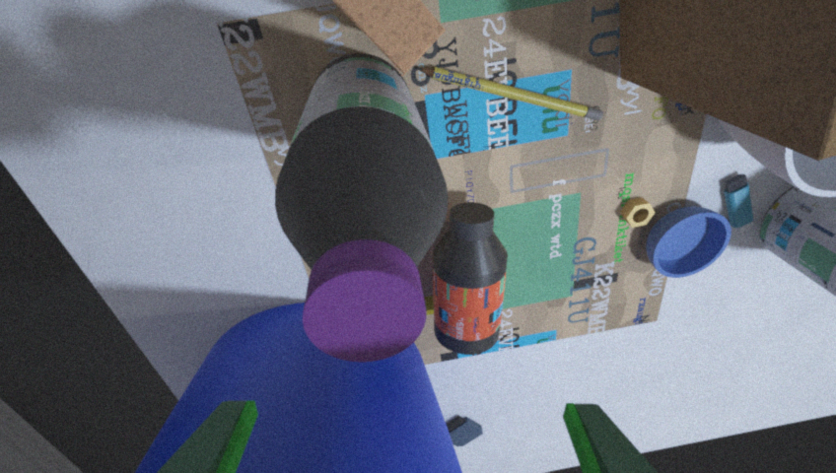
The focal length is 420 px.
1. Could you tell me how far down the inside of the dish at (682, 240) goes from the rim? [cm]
1.5 cm
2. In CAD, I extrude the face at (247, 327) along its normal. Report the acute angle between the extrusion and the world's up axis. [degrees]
81 deg
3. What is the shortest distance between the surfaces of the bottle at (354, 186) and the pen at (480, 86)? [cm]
1.0 cm
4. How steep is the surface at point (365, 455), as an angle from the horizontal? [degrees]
84 deg
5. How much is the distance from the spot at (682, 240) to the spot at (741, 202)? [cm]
4.9 cm
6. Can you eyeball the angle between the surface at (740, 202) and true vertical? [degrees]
89 deg
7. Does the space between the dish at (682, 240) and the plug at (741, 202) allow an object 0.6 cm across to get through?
Yes
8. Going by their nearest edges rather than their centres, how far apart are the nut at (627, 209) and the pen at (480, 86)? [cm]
7.7 cm
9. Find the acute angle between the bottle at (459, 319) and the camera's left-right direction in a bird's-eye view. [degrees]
88 deg
